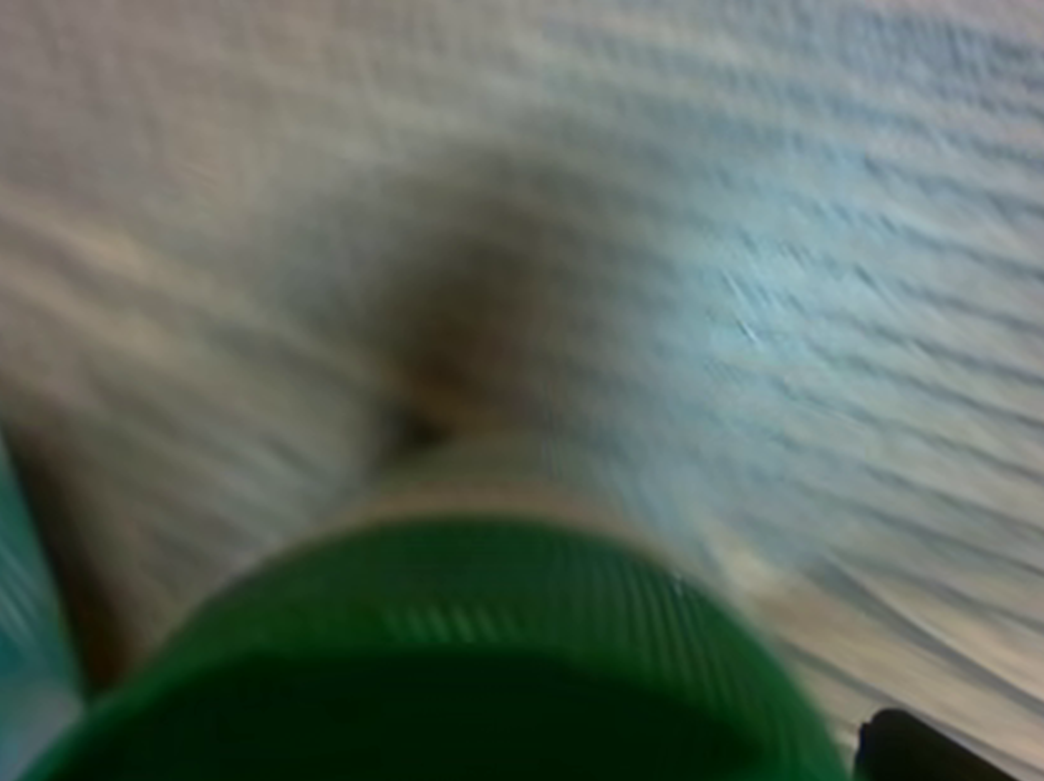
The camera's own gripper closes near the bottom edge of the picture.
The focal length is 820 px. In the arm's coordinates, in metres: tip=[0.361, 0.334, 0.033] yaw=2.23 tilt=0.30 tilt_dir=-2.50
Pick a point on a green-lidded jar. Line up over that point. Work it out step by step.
Green-lidded jar: at (472, 714)
Spot straight below the gripper: (534, 637)
Gap right in the image ≈ -0.004 m
Gap up in the image ≈ 0.017 m, ignoring height (the point only appears below the landing spot because of the viewpoint)
Image right, in the arm's axes = (cos(yaw), sin(yaw)) = (cos(2.23), sin(2.23)) = (-0.612, 0.790)
Image up, in the arm's axes = (-sin(yaw), cos(yaw)) = (-0.790, -0.612)
Move = gap right × image right + gap up × image up = -0.004 × (-0.612, 0.790) + 0.017 × (-0.790, -0.612) = (-0.011, -0.014) m
Goal = tip + move = (0.361, 0.334) + (-0.011, -0.014) = (0.350, 0.320) m
Distance to move = √((-0.011)² + (-0.014)²) = 0.018 m
Already lined up (within 0.02 m)? 0.018 < 0.02, so yes
